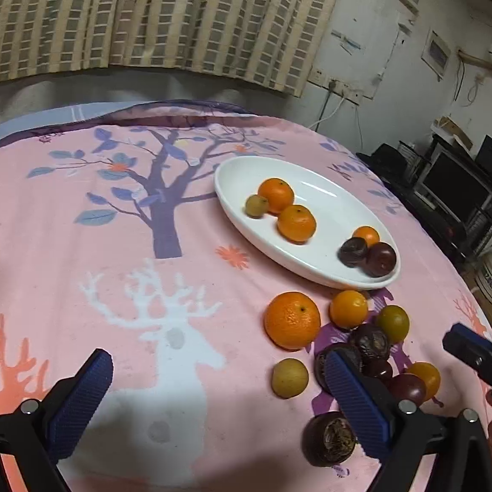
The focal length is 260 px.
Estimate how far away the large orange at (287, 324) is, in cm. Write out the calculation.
Physical size ≈ 4.2 cm
Edges: (272, 340), (312, 300)
Apparent size = √((312 - 272)² + (340 - 300)²) = 57 px
Distance from the camera = focal length × physical size / apparent size = 260 × 4.2 / 57 = 19.2 cm
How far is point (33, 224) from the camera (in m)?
0.208
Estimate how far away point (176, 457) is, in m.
0.124
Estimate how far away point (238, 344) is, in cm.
18.7
